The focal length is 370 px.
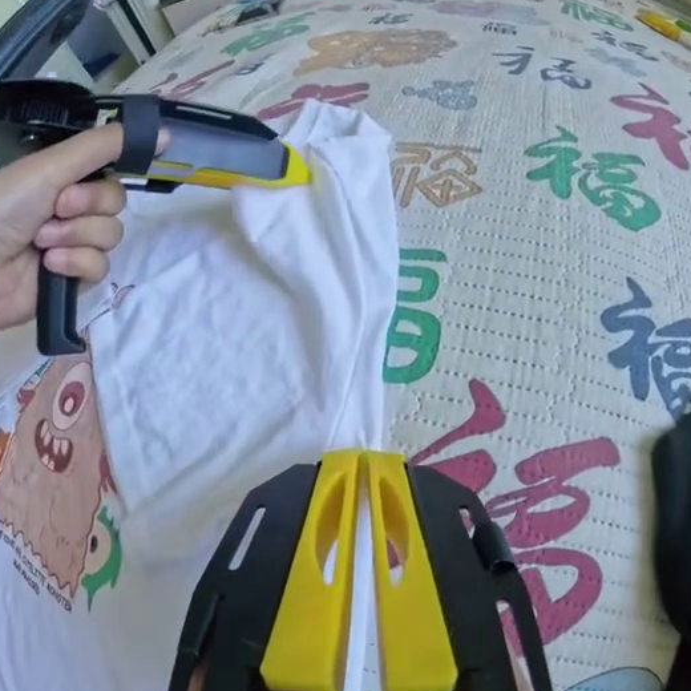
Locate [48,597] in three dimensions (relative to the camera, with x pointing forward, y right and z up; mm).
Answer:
(166, -210, -149)

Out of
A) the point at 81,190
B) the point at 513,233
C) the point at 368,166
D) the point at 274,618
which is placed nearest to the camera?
the point at 274,618

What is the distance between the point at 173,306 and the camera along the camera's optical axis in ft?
0.780

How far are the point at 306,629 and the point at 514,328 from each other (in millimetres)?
168

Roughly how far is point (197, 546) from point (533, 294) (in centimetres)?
22.0

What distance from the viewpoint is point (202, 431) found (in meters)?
0.191

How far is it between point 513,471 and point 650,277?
0.153 m

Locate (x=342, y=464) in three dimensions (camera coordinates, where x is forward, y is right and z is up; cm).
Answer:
(10.5, -0.1, -3.4)

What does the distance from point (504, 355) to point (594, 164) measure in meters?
0.190

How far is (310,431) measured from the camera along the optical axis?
0.583 ft

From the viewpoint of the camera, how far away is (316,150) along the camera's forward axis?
25.1 centimetres

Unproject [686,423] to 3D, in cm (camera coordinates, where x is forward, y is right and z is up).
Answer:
(13.9, 17.3, -2.5)

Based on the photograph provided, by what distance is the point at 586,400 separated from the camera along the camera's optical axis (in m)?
0.156

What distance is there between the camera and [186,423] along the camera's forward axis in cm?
19.5

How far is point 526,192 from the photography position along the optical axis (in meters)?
0.224

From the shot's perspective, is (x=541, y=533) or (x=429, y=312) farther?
(x=429, y=312)

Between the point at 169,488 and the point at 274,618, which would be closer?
the point at 274,618

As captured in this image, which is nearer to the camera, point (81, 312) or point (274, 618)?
point (274, 618)

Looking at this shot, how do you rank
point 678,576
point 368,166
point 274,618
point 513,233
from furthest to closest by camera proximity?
1. point 368,166
2. point 513,233
3. point 678,576
4. point 274,618

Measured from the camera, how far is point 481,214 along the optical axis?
0.723 ft

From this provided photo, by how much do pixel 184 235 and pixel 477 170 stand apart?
0.687 feet

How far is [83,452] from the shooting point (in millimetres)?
203

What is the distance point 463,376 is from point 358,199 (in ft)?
0.419
